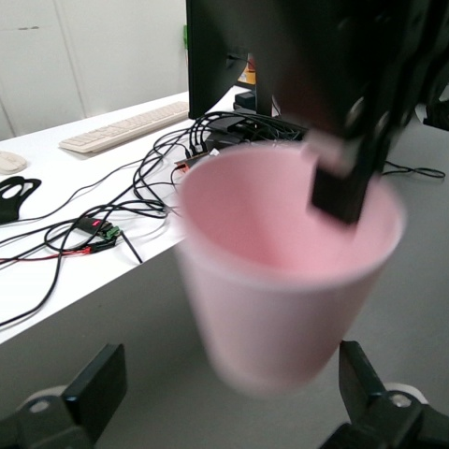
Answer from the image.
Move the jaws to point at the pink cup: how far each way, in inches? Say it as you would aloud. right by one inch and up by two inches
